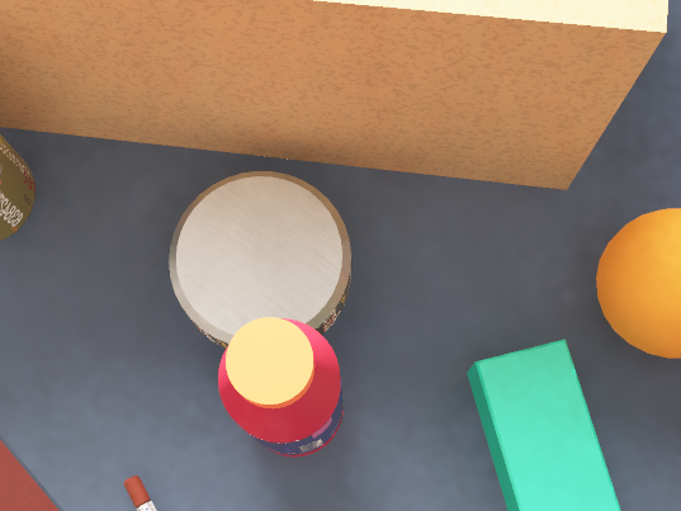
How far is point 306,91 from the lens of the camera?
1.462 ft

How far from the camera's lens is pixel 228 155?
1.749 ft

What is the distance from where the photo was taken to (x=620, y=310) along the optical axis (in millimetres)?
467

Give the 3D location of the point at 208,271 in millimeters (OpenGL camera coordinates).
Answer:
(-61, -8, -482)

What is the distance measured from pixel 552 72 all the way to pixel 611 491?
0.588ft

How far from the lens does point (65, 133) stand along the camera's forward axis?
0.54 meters

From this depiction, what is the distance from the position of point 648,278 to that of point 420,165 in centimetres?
12.2

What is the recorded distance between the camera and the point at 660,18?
362 millimetres

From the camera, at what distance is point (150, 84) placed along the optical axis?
458mm

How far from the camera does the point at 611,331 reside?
1.667 feet

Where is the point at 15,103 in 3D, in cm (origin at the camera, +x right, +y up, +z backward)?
(-15.7, 7.4, -50.2)

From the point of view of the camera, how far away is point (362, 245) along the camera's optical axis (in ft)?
1.71

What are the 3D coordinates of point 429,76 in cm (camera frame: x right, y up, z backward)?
(3.4, 7.0, -41.7)

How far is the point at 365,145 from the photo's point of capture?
0.50 metres
